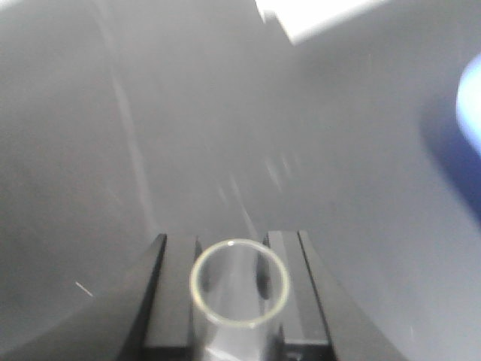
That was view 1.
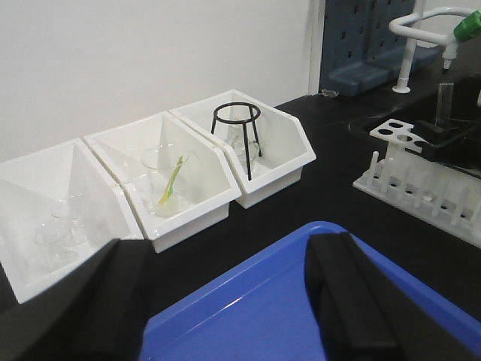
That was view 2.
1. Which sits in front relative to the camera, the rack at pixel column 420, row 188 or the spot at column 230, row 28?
Looking at the rack at pixel column 420, row 188 and the spot at column 230, row 28, what sits nearer the lens is the rack at pixel column 420, row 188.
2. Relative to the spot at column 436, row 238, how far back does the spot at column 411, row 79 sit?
Relative to the camera, the spot at column 411, row 79 is deeper than the spot at column 436, row 238 by 494 millimetres.
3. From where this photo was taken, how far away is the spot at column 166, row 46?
In this image, the depth of the spot at column 166, row 46 is roughly 708 millimetres.
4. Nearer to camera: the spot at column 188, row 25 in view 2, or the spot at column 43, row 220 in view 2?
Of the spot at column 188, row 25 in view 2 and the spot at column 43, row 220 in view 2, the camera is closer to the spot at column 43, row 220 in view 2.
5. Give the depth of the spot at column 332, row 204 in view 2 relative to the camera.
The spot at column 332, row 204 in view 2 lies at roughly 622 millimetres from the camera.
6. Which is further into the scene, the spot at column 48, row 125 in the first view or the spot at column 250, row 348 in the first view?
Of the spot at column 48, row 125 in the first view and the spot at column 250, row 348 in the first view, the one with the larger depth is the spot at column 48, row 125 in the first view.
